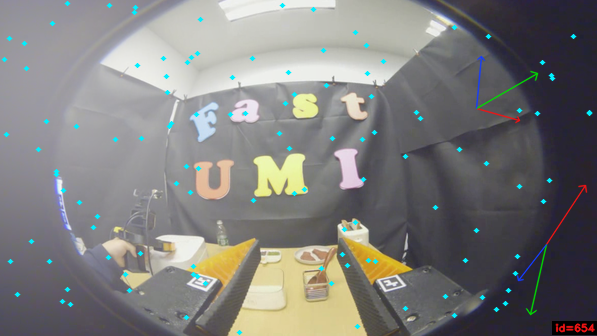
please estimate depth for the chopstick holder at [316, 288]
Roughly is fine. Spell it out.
thirty-six centimetres
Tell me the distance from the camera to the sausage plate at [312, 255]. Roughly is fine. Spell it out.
seventy-three centimetres
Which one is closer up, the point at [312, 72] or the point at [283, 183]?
the point at [283, 183]
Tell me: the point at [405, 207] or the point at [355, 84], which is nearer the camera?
the point at [405, 207]
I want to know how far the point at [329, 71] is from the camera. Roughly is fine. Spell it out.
one hundred forty-six centimetres
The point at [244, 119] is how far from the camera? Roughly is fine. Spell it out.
one hundred nineteen centimetres
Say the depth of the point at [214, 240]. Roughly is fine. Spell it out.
ninety-five centimetres
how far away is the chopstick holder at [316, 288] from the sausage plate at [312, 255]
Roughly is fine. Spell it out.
thirty-nine centimetres
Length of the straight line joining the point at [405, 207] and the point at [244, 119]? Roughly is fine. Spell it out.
one hundred forty-five centimetres
